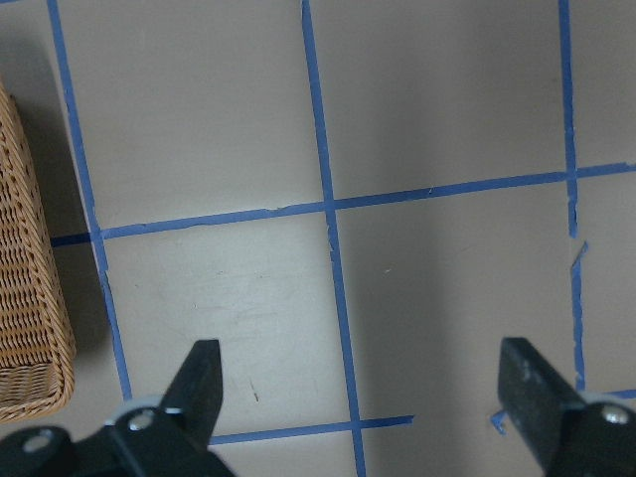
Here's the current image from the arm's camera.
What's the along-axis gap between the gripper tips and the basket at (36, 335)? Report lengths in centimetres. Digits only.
28
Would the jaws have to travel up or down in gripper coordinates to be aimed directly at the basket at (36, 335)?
down
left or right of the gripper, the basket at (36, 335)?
left
